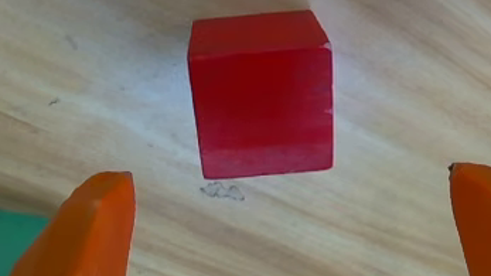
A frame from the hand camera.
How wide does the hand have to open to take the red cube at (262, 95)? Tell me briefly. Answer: About 4.0 centimeters.
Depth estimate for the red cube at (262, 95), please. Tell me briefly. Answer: It's about 15.8 centimeters away.
